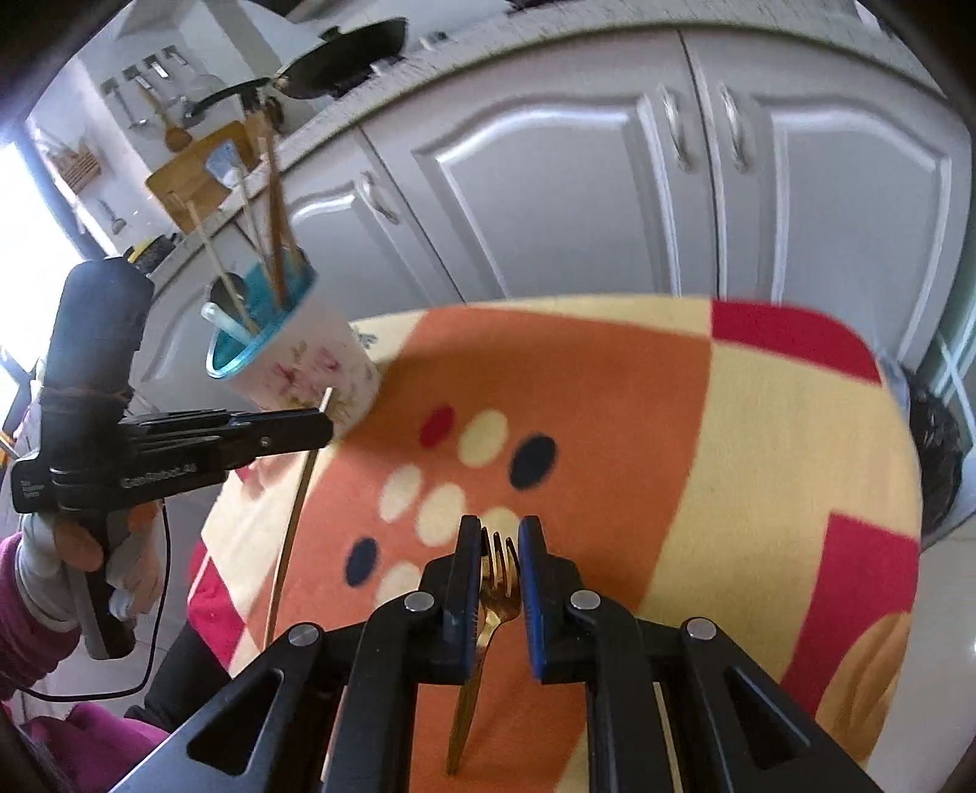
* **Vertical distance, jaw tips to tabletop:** 0.064 m
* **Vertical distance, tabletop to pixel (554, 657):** 0.103 m
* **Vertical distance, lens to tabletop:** 0.181 m
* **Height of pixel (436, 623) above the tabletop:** 0.105 m
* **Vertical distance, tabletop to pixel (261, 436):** 0.106 m
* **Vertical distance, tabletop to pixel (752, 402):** 0.000 m
